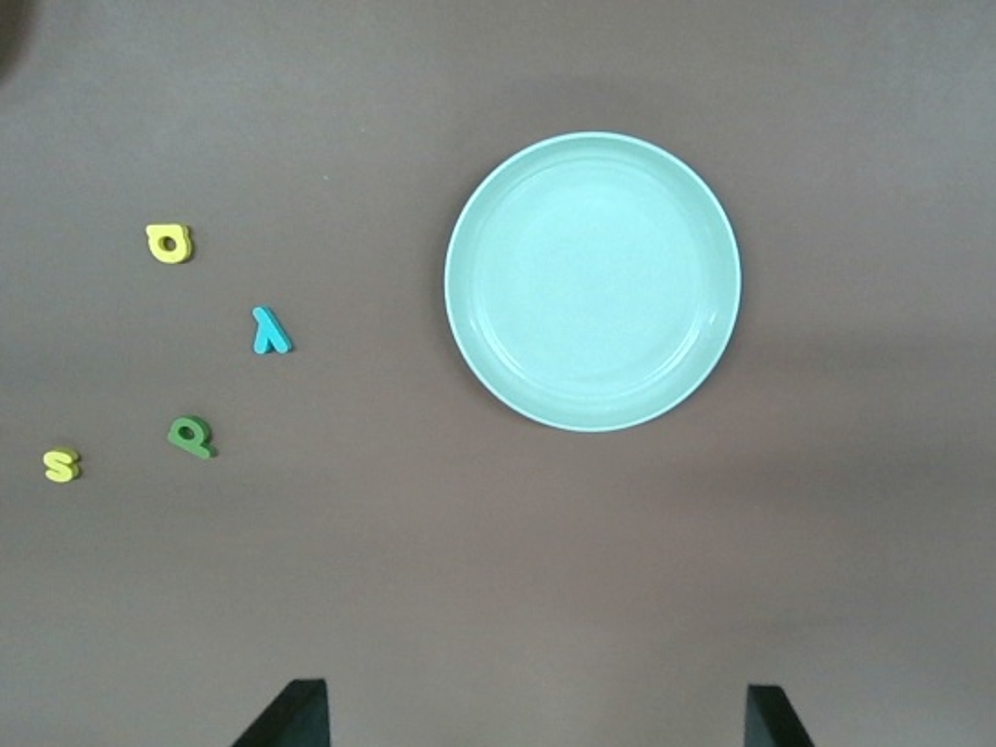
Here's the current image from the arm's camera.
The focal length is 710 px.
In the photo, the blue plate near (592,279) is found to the right of the gripper.
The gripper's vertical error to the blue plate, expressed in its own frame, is 13 cm up.
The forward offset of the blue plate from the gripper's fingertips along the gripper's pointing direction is 35 cm.
